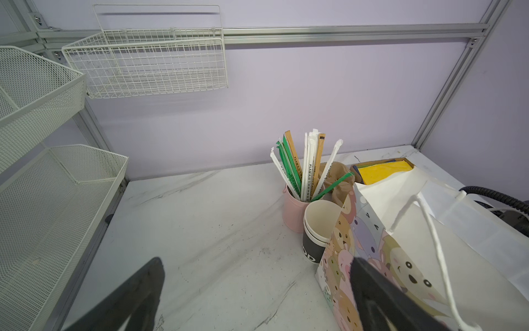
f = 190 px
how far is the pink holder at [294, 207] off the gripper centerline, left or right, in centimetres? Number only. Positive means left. -8.2
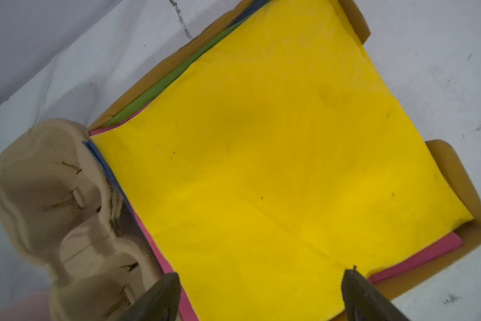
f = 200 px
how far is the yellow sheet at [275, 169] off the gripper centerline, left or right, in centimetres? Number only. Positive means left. -1.0
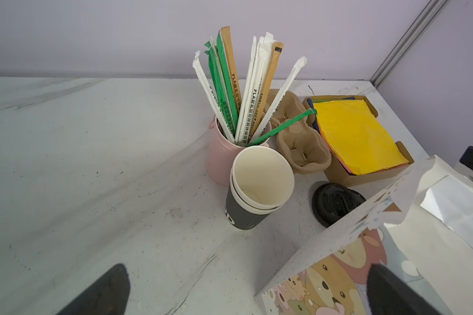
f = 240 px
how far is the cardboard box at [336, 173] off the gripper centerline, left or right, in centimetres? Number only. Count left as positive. -17.4
